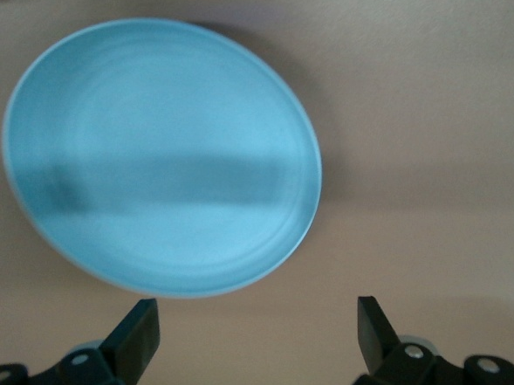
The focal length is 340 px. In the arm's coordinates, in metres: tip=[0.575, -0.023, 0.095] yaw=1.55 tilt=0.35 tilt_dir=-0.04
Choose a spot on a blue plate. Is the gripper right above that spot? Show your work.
Blue plate: at (161, 155)
Going straight down, the gripper lands at: (266, 197)
Gap right in the picture ≈ -0.073 m
Gap up in the picture ≈ 0.034 m
Picture right, in the arm's axes = (cos(yaw), sin(yaw)) = (cos(1.55), sin(1.55)) = (0.021, 1.000)
Picture up, in the arm's axes = (-sin(yaw), cos(yaw)) = (-1.000, 0.021)
Move = gap right * picture right + gap up * picture up = -0.073 * (0.021, 1.000) + 0.034 * (-1.000, 0.021) = (-0.036, -0.072) m
New position = tip + move = (0.575, -0.023) + (-0.036, -0.072) = (0.539, -0.095) m
Length of the move = sqrt((-0.036)^2 + (-0.072)^2) = 0.080 m
Lined up (within 0.02 m)? 0.080 >= 0.02, so no
